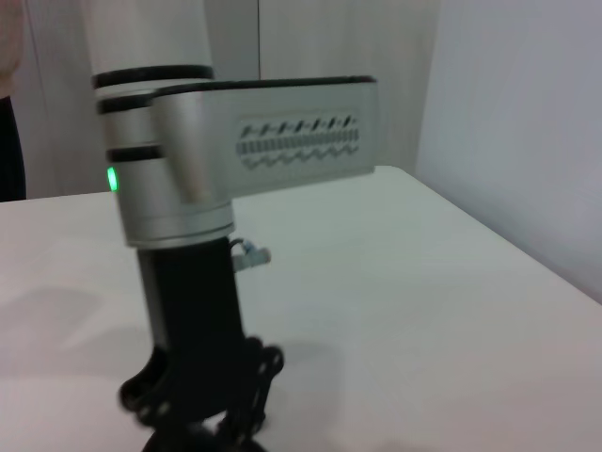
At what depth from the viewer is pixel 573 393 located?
435 mm

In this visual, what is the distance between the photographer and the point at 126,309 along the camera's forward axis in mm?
506

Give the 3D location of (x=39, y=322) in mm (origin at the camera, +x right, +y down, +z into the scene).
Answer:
(-225, 80, 484)

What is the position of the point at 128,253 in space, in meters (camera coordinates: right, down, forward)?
(-0.184, 0.027, 0.589)

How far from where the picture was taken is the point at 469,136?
2.445ft

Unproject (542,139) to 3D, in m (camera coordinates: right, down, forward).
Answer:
(0.257, -0.096, 0.629)

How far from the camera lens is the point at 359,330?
489 mm

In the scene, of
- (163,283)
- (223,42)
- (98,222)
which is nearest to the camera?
(163,283)

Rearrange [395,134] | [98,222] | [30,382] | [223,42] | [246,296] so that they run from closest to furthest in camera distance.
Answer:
[30,382]
[246,296]
[98,222]
[395,134]
[223,42]

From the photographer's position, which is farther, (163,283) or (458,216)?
(458,216)

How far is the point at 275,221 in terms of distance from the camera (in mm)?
667

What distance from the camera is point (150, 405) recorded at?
0.29m

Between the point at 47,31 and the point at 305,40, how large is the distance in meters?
0.58

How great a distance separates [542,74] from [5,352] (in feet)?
1.90

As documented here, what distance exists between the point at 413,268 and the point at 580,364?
17.9 centimetres

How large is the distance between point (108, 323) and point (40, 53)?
1.02 metres

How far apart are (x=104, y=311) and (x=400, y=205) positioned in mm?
383

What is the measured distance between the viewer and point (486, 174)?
72.2cm

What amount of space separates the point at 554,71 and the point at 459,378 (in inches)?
13.86

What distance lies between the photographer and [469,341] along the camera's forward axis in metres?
0.48

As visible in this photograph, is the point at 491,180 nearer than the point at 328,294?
No

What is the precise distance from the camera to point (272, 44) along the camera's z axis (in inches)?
50.66

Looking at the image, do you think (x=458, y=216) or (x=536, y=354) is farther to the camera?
(x=458, y=216)
